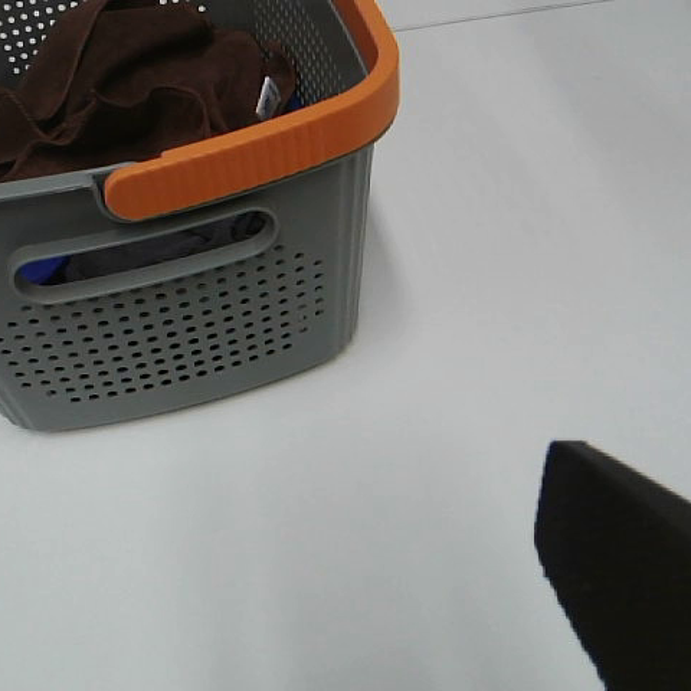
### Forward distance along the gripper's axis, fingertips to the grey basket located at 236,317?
24.7 cm.

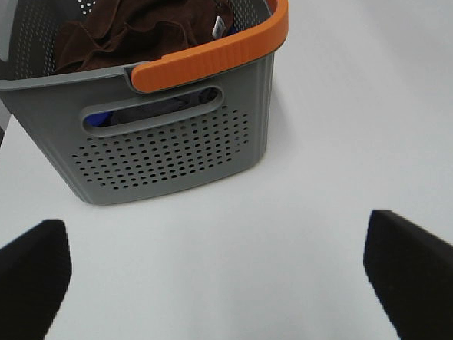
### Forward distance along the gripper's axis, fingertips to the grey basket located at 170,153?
24.1 cm.

